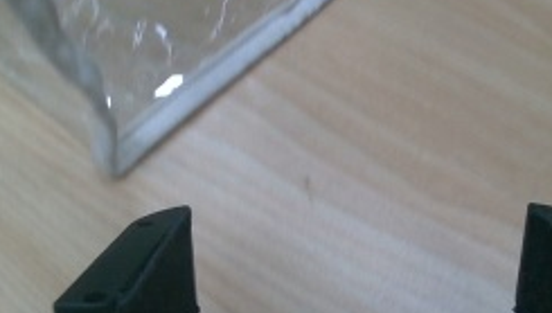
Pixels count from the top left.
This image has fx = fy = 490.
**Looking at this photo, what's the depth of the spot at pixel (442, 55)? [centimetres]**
The camera is 19.3 centimetres from the spot at pixel (442, 55).

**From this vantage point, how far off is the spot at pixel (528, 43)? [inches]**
Close to 7.9 inches.

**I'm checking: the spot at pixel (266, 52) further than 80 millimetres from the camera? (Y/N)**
Y

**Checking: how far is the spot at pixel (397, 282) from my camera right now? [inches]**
Close to 5.4 inches.

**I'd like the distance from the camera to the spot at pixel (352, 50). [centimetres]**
Close to 19.3 centimetres.

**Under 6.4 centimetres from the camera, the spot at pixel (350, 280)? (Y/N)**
N

